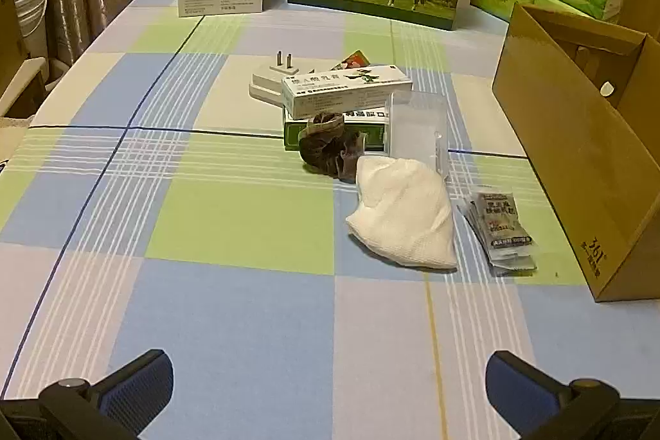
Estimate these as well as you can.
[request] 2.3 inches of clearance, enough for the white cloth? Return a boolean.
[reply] False
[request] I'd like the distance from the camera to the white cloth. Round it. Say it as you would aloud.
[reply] Fourteen inches
